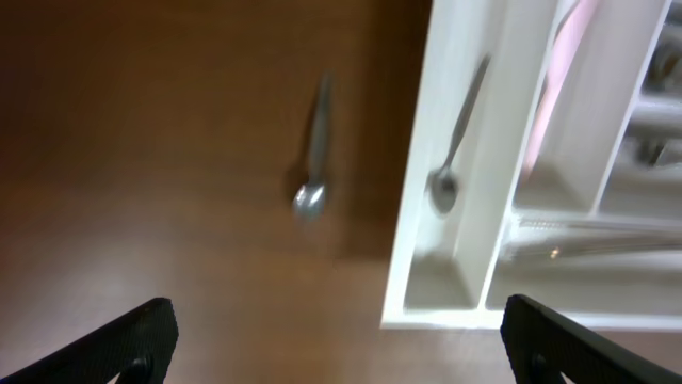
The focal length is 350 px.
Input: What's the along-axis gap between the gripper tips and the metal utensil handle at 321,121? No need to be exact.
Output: 9 inches
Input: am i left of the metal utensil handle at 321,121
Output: no
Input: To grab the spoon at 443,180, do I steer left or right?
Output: right
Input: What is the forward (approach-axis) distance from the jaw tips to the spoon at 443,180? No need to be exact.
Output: 9 inches
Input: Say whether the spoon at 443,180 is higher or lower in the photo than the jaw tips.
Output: higher
